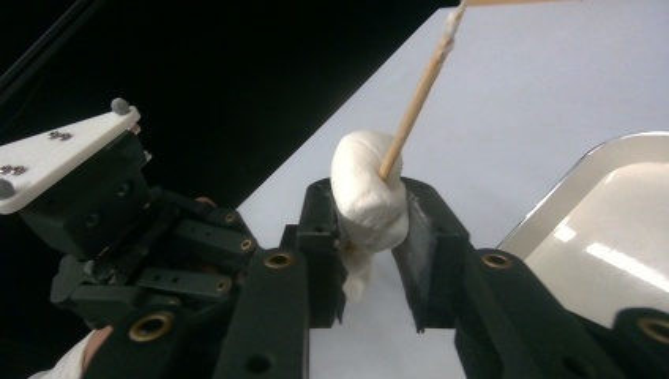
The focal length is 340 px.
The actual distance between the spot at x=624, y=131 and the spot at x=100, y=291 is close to 31.5 centimetres.
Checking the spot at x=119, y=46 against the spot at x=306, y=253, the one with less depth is the spot at x=306, y=253.
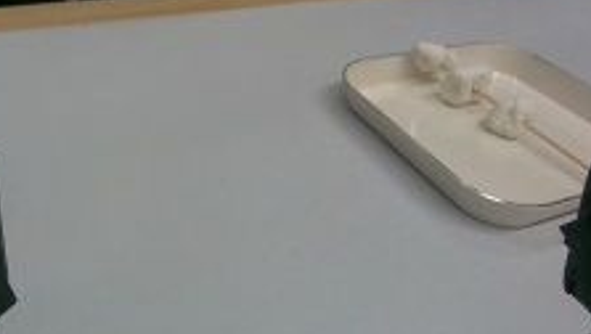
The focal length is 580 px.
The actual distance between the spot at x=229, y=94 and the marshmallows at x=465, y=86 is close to 15.0 centimetres.
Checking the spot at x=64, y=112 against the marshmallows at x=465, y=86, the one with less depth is the spot at x=64, y=112.
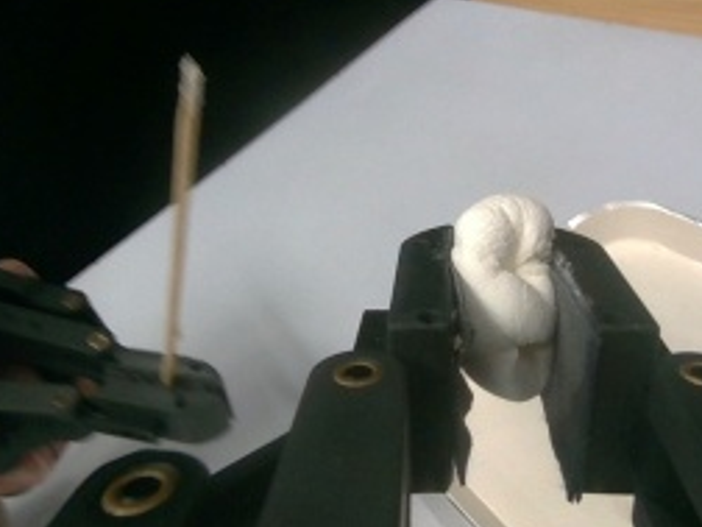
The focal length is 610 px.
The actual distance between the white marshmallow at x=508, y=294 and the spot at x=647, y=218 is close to 20.0 centimetres.
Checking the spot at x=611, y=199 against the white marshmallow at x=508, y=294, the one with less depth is the white marshmallow at x=508, y=294.
